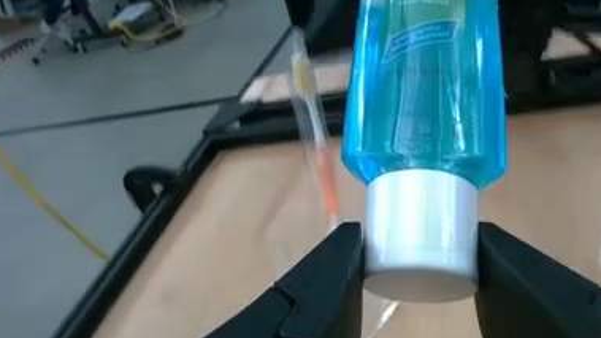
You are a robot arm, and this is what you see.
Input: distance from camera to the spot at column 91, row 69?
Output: 420.8 cm
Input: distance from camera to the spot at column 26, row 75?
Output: 469.5 cm
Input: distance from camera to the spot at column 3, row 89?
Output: 455.3 cm
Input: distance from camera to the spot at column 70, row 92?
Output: 389.6 cm
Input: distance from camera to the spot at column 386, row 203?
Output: 9.5 cm
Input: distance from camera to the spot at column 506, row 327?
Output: 8.3 cm
